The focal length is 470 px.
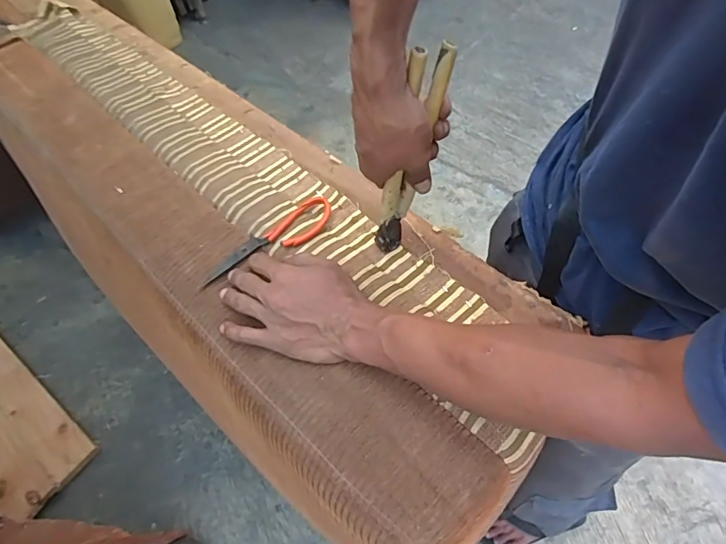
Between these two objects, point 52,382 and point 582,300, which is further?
point 52,382

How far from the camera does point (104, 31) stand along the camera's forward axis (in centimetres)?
86.8

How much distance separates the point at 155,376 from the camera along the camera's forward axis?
1.306 metres

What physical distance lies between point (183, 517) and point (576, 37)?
7.959ft

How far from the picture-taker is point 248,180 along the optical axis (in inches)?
23.79

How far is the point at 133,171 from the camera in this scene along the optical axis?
0.640 meters

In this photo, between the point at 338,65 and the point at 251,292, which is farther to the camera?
the point at 338,65

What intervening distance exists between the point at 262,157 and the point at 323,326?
29.9 centimetres

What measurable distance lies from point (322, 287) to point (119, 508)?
102.1 cm

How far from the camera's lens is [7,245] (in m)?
1.583

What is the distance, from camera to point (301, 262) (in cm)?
48.3

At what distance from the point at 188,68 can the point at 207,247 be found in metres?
0.393

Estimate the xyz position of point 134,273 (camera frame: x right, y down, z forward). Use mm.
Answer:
(-273, 1, 583)

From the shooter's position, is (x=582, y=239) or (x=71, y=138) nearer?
(x=582, y=239)

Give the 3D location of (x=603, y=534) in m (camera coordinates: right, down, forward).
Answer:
(0.546, 0.595, 1.015)

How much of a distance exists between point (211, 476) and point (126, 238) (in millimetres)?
810

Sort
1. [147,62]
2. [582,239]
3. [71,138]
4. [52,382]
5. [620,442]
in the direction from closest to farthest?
[620,442] < [582,239] < [71,138] < [147,62] < [52,382]

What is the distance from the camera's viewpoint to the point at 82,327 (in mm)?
1432

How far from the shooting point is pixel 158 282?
54.1 centimetres

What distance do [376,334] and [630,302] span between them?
0.225m

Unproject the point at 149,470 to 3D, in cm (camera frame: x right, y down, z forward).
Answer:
(-52.2, 49.1, 119.1)

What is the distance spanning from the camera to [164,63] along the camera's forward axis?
78.9 cm

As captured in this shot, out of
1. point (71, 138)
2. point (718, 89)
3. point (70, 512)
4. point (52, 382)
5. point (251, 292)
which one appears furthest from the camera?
point (52, 382)
